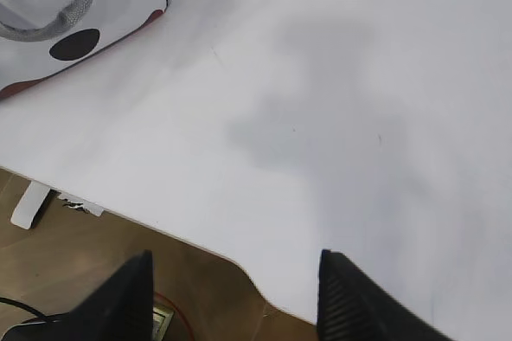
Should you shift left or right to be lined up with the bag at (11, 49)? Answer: left
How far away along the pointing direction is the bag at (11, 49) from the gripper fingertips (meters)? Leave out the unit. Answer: 0.331
